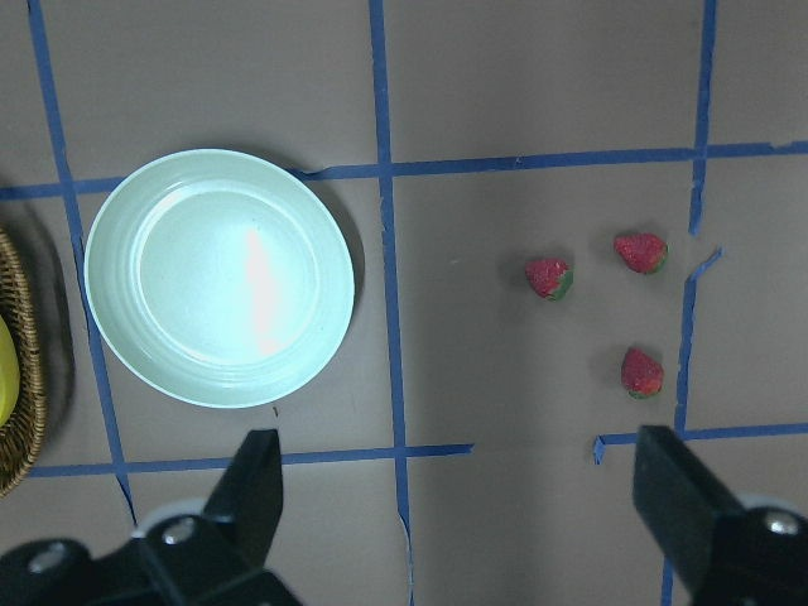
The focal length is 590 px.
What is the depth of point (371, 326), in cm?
47.3
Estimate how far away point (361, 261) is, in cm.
46.0
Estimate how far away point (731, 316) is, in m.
0.481
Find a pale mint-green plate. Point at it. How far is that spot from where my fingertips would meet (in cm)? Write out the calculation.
Where the fingertips would meet: at (456, 444), depth: about 15.9 cm
Pale mint-green plate: at (220, 274), depth: about 45.5 cm
Ahead = object depth - fingertip depth = 45.5 - 15.9 = 29.6 cm
Right of the fingertips: about -16.1 cm
Down from the fingertips: about -5.9 cm
Straight-line distance = sqrt(ahead^2 + right^2 + down^2) = sqrt(29.6^2 + (-16.1)^2 + (-5.9)^2) = 34.2 cm
